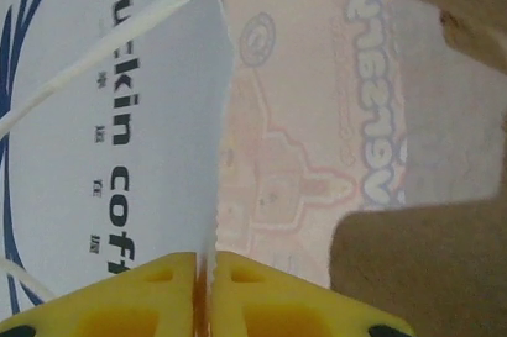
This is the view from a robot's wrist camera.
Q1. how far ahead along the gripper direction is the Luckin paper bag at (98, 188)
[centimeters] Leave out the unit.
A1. 4.7

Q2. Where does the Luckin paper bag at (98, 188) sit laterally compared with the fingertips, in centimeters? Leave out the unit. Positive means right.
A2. -3.0

